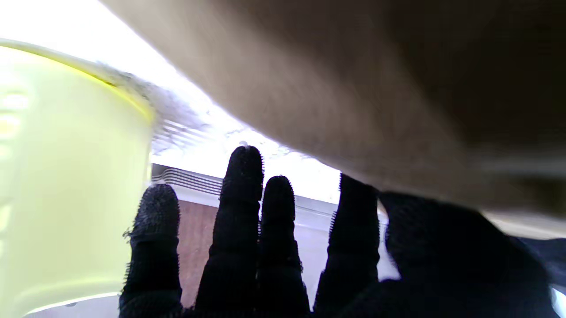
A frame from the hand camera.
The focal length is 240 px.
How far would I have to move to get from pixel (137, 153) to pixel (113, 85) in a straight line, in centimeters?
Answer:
6.0 centimeters.
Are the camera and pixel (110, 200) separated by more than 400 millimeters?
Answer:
No.
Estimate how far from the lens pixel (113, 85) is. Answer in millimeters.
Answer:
201 millimeters.
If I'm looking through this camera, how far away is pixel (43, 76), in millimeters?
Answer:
161 millimeters.
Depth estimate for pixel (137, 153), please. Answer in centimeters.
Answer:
21.9 centimeters.
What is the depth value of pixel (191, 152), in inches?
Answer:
14.3 inches.
